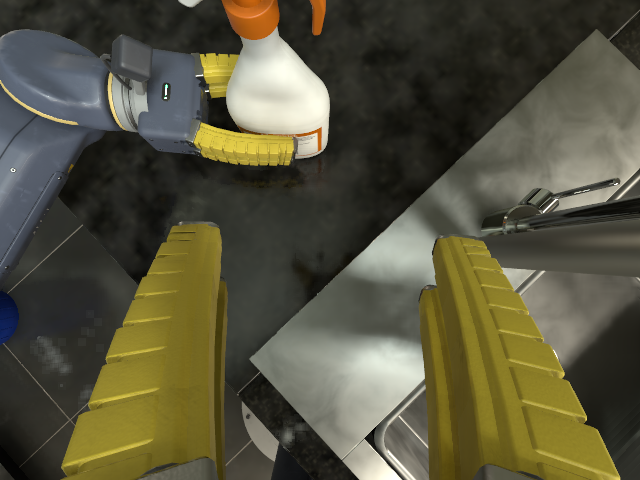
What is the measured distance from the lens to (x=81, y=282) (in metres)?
1.312

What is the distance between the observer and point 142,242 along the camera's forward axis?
39.6 centimetres

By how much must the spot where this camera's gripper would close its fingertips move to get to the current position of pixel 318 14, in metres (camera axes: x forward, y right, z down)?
(0.037, -0.004, -0.154)

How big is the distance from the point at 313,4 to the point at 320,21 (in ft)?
0.044

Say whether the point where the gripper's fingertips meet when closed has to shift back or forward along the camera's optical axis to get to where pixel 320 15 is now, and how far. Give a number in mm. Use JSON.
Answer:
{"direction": "forward", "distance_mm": 38}

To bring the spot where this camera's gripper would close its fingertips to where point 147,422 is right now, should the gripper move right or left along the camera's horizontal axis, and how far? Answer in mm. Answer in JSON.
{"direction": "left", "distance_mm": 36}

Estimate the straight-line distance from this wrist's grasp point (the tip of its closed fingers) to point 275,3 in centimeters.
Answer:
16.6

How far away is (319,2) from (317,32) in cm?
2.4

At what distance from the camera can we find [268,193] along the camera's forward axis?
39.9 cm

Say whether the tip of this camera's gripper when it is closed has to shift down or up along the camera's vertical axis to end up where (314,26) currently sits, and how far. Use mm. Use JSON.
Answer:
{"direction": "up", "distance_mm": 154}

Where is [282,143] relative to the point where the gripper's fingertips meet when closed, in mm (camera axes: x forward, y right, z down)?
(171, -44, -118)

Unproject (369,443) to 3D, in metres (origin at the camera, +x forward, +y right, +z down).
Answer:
(0.384, 0.064, 0.264)

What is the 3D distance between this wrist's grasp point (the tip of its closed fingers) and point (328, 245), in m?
0.249

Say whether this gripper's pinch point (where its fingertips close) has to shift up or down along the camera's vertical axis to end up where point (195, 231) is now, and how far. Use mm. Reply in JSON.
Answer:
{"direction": "up", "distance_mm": 18}

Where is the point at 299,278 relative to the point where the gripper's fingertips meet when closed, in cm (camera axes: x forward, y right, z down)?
(24.7, -3.1, 3.7)

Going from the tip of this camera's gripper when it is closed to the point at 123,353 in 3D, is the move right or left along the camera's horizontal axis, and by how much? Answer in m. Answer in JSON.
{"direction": "left", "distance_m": 0.050}

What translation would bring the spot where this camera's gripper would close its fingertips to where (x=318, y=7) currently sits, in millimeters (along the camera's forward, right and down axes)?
(32, -4, -155)

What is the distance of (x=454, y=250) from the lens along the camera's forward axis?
12.5 cm

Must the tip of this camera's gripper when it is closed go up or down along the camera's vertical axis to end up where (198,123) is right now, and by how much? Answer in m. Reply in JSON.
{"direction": "up", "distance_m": 0.133}
